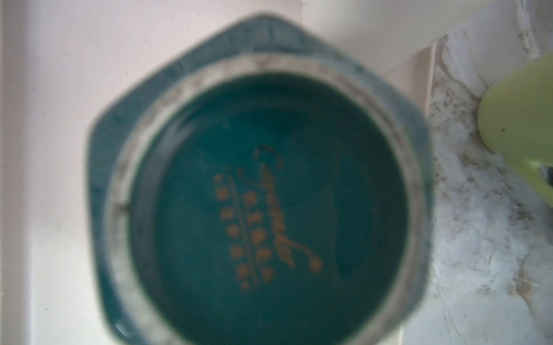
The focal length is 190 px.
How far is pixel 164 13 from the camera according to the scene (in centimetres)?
12.7

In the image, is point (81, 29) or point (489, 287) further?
point (489, 287)

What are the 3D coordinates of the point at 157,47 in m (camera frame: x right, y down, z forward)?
(-0.076, -0.076, 0.127)

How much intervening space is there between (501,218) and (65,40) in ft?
1.137

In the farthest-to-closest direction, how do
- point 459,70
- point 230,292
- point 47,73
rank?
point 459,70 > point 47,73 > point 230,292

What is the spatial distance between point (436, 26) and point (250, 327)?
5.50 inches

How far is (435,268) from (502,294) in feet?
0.223

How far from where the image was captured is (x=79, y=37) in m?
0.123

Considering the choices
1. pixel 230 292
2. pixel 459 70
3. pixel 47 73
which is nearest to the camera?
pixel 230 292

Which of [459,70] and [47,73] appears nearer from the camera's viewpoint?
[47,73]

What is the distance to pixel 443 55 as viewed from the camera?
0.150 metres

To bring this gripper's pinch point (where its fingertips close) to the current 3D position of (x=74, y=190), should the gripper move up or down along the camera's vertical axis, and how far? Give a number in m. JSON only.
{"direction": "up", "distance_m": 0.039}

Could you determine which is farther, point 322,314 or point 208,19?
point 208,19

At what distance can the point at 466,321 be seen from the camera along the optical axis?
0.166 meters

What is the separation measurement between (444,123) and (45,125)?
11.19 inches

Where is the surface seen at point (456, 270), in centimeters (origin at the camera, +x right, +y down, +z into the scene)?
(15.5, 7.8, 16.2)

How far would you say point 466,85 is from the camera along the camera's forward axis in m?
0.153

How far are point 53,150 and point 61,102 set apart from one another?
30 mm

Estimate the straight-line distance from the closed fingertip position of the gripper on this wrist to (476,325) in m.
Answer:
0.204

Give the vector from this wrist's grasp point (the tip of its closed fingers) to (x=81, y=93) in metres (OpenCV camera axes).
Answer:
(-0.124, -0.098, 0.030)

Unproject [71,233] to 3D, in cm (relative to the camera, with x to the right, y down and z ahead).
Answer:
(-13.5, 3.9, 13.0)

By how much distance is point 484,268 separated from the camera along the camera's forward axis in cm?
16.5

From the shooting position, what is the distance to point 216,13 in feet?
0.425

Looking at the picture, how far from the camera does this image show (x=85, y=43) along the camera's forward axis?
0.124 metres

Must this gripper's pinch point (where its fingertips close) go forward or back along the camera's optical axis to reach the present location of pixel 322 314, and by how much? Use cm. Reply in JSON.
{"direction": "back", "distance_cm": 1.7}

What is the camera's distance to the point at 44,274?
0.130m

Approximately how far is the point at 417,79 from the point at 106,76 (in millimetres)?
221
